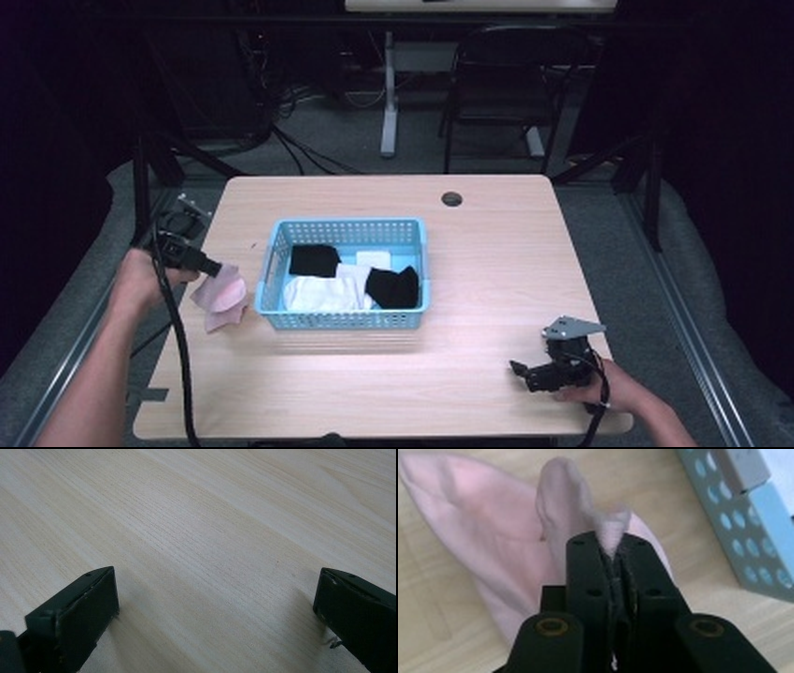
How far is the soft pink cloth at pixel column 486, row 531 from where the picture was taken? About 19.8 cm from the camera.
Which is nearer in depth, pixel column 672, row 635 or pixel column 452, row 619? Pixel column 672, row 635 is nearer the lens.
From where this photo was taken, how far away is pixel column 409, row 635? 21.2 cm.
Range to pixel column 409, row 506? Pixel column 409, row 506 sits about 21.1 cm away.
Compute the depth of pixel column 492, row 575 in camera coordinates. Approximately 19.4 cm.
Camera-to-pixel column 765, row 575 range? Around 19.6 cm.
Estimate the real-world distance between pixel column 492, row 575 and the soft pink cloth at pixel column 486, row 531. I'd say 2.3 cm.
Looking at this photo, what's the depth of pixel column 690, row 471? Approximately 21.9 cm.
